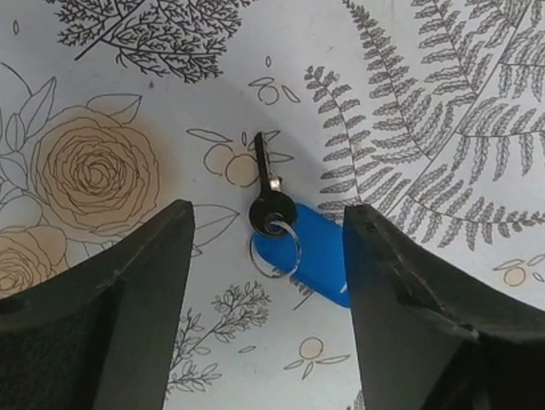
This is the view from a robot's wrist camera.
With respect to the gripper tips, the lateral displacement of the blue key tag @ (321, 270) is 1.7 cm to the right.
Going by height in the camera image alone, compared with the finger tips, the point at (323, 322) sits lower.
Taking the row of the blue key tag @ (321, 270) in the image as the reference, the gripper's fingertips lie above it.
